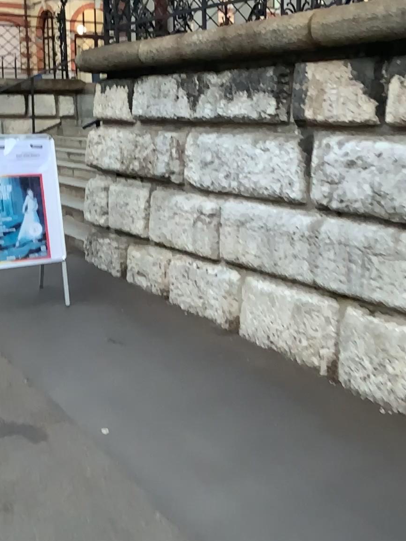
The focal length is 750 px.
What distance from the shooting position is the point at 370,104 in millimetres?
3591

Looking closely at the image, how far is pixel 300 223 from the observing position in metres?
4.07

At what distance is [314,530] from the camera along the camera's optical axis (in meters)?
2.60

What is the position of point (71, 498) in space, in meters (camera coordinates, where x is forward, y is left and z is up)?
(2.85, 0.48, -0.83)

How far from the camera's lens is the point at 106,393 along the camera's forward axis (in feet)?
12.4

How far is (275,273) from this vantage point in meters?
4.28

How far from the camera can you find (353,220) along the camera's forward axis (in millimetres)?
3711

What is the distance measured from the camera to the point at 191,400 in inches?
144

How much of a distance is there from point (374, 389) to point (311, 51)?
1.80 m

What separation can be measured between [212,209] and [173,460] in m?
2.07

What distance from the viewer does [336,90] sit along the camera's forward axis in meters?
3.81

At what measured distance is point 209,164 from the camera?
190 inches

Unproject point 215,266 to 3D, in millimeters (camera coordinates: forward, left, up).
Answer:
(4815, -84, 28)

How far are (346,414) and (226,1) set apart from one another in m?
2.62

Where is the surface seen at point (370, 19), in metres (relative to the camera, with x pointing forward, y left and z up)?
(3.33, -0.77, 1.15)
